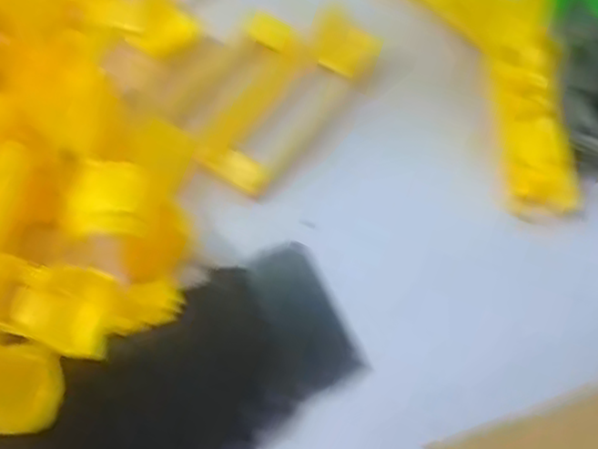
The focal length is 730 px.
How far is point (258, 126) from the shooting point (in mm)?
497

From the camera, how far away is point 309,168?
495mm

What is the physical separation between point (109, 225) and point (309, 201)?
0.14 metres

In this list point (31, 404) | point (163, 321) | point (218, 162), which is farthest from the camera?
point (218, 162)

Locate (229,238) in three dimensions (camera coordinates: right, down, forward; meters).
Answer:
(-0.044, 0.009, 0.462)

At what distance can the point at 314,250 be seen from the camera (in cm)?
48.0

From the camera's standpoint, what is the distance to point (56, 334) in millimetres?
406

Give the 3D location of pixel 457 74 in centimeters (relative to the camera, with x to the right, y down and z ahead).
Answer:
(11.3, -10.7, 51.7)

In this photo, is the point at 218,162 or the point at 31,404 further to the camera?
the point at 218,162

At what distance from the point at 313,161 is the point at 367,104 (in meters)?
0.06

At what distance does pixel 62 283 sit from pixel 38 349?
0.04m

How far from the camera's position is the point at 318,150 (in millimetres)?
499

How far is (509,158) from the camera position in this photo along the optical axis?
1.564 feet

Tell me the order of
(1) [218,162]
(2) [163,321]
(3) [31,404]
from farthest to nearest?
(1) [218,162] > (2) [163,321] > (3) [31,404]

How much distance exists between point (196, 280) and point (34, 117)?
0.14 meters

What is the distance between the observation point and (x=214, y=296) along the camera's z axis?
1.448 feet

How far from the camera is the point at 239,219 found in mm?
470

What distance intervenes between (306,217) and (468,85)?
0.15 m

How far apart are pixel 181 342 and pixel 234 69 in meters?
0.20

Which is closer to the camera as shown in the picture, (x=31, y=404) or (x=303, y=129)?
(x=31, y=404)

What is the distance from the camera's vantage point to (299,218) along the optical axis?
1.603 ft

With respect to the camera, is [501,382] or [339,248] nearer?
[501,382]

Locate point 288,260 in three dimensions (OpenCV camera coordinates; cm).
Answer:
(-0.6, 2.3, 46.8)
